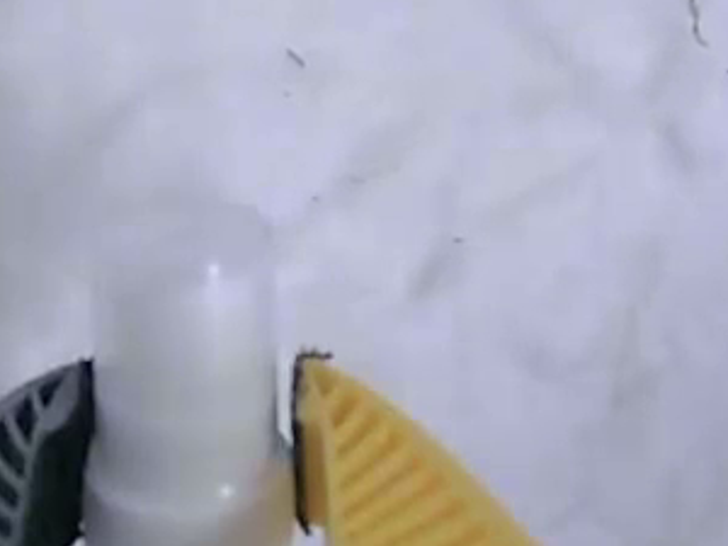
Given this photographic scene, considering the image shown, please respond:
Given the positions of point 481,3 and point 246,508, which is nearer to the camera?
point 246,508

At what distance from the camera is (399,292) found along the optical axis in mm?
173

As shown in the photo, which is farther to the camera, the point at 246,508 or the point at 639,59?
the point at 639,59

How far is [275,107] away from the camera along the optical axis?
0.163m

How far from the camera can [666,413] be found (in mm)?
190

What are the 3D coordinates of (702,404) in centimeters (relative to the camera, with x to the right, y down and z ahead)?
(5.5, 2.1, 19.1)

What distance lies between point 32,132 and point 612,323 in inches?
3.82

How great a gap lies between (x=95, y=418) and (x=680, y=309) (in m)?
0.104

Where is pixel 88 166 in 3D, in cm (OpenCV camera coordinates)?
(-4.0, -1.6, 15.6)

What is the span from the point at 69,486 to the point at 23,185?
5.3 centimetres

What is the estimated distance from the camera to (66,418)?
0.118m

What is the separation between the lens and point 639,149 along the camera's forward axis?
0.592 feet

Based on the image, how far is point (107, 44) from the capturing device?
15.4 cm

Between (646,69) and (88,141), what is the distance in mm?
88

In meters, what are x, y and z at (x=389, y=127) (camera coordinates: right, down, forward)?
(0.004, -0.022, 0.168)

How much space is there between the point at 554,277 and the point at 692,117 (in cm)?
3.4

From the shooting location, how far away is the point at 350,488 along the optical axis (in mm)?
113

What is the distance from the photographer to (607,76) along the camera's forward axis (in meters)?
0.177

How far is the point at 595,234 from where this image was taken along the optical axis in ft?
0.593
